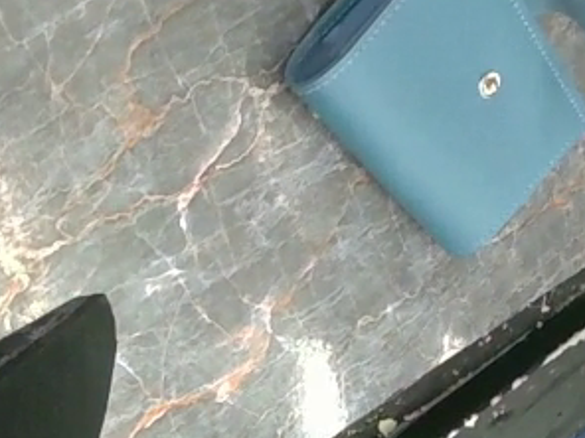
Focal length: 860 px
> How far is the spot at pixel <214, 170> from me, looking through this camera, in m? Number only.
0.250
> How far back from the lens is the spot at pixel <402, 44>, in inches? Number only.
9.9
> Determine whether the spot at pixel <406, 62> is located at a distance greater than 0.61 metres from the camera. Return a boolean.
false
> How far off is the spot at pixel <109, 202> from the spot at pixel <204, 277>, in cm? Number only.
4.1
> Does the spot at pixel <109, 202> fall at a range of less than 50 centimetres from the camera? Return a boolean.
true
